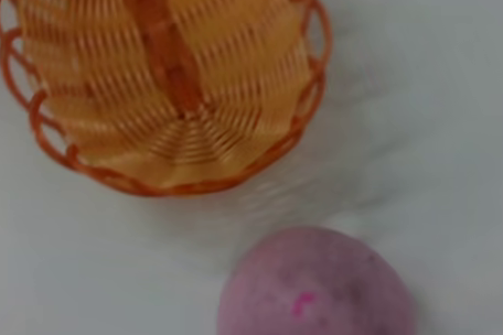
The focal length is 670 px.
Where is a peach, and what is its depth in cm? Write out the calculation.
Position in the image: (317, 321)
Endpoints: (217, 319), (415, 319)
Span in the image = 415 - 217 = 198 px
Actual span ≈ 6.5 cm
Depth = focal length × actual span / span in the image = 670 × 6.5 / 198 = 22.0 cm
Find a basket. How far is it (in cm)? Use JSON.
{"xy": [161, 39], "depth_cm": 29.6}
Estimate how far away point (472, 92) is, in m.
0.28
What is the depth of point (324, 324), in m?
0.20
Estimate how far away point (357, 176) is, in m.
0.27
